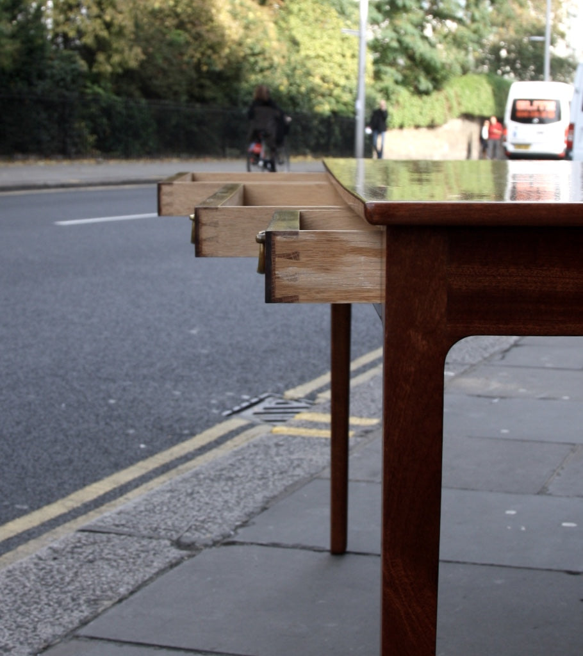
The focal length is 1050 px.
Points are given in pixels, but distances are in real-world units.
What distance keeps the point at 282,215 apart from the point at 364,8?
28.4 metres

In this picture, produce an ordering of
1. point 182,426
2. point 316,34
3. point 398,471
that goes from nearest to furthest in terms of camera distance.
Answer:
point 398,471 < point 182,426 < point 316,34

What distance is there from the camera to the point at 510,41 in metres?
68.2

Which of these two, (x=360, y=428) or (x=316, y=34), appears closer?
(x=360, y=428)

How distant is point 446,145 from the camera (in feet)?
157

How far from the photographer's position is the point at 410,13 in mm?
45969

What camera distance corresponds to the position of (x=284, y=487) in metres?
3.68

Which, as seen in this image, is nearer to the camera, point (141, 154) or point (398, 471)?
point (398, 471)

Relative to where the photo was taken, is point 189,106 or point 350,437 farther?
point 189,106

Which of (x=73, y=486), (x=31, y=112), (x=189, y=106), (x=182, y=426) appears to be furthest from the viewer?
(x=189, y=106)

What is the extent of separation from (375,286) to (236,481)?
2373 millimetres

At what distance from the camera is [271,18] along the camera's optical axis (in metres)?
38.6

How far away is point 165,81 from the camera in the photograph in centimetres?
3275

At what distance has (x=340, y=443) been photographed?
295 centimetres

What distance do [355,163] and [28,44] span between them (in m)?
25.8

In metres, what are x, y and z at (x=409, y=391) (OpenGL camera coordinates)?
(0.15, -0.08, -1.38)

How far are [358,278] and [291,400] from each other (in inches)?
145

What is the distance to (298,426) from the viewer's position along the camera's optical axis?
4.56 meters

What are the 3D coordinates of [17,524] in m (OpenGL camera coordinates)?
(-0.91, -0.66, -3.48)

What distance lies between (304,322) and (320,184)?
4.29 m

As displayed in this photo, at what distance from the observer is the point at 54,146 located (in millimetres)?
26562

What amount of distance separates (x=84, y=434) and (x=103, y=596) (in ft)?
5.92

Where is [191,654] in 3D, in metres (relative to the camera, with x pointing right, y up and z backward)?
(-0.23, -0.75, -2.39)
